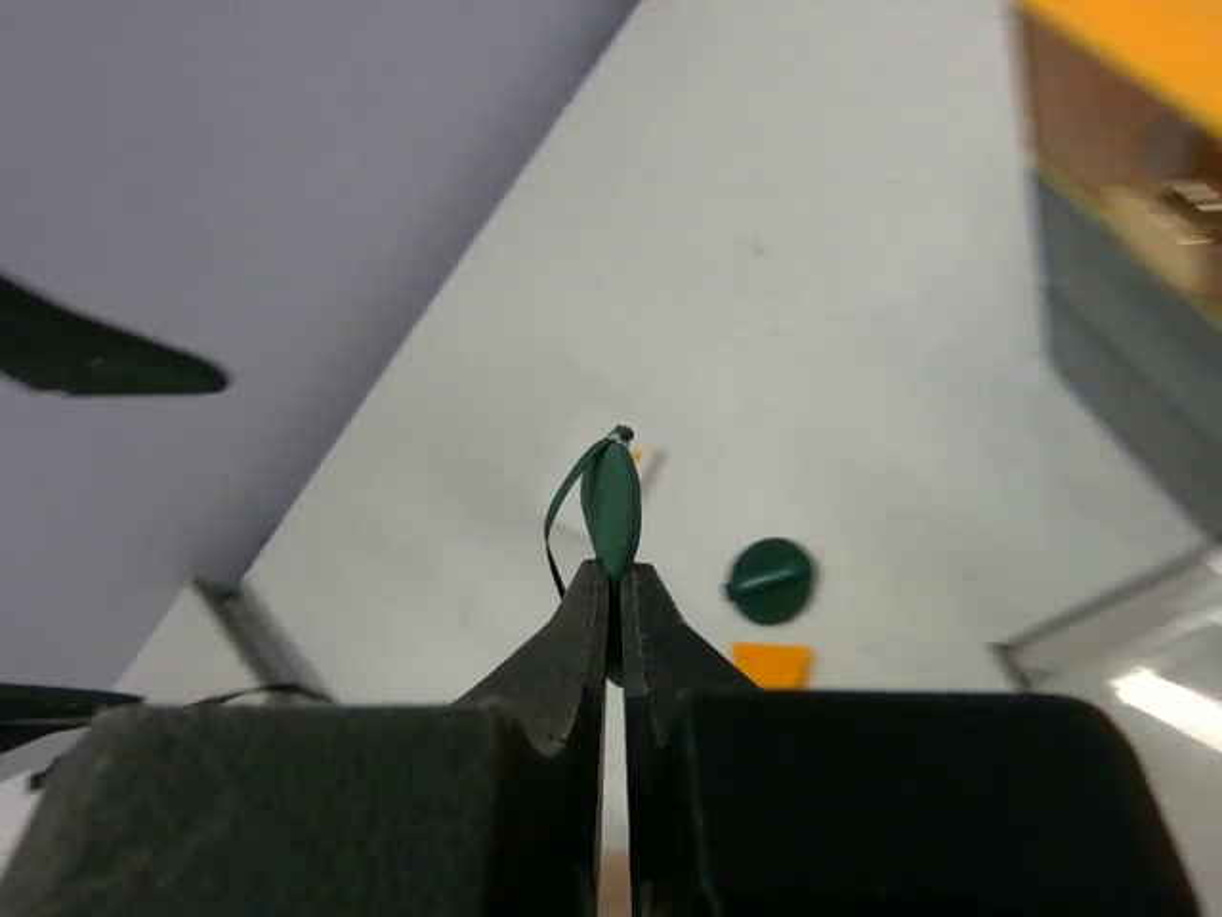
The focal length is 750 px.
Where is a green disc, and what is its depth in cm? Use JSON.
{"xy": [774, 574], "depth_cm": 43.0}
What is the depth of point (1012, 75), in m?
0.492
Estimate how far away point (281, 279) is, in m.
0.667
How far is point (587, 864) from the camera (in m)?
0.076
